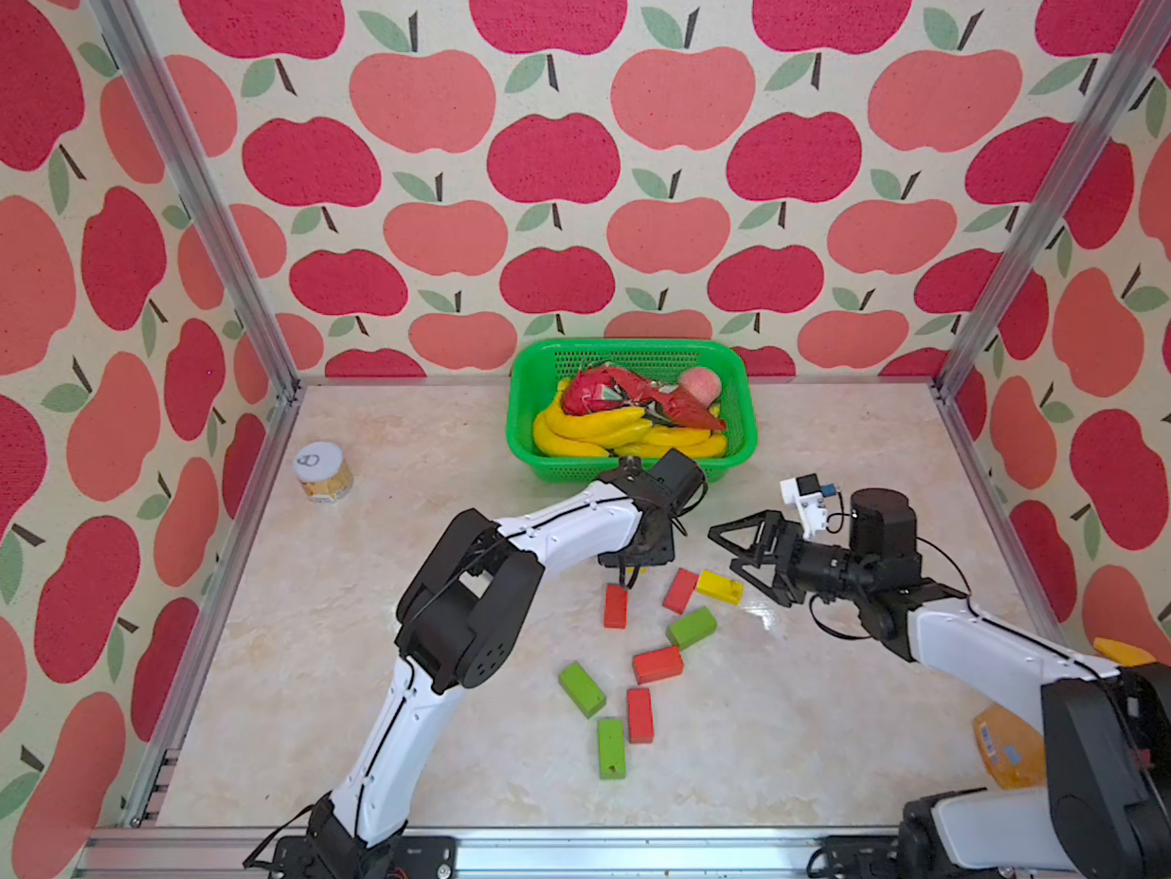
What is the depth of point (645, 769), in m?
0.827
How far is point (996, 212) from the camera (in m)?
1.023
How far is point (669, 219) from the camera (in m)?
1.042
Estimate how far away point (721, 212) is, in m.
1.038
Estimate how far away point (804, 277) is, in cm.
111.5
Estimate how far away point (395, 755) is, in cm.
61.4
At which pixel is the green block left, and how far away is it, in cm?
(577, 682), 87.9 cm
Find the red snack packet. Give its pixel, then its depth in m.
(592, 389), 1.104 m
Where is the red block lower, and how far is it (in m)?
(639, 701), 0.863 m
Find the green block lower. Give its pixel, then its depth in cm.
(611, 749), 82.6 cm
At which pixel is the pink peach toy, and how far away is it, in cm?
(704, 382), 113.8 cm
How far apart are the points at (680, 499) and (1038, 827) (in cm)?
44.4
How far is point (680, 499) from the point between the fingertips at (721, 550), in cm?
9.1
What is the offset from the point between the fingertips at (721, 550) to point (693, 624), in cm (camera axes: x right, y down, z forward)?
-2.5, 10.8, 6.4
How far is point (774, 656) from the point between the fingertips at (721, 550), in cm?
17.8
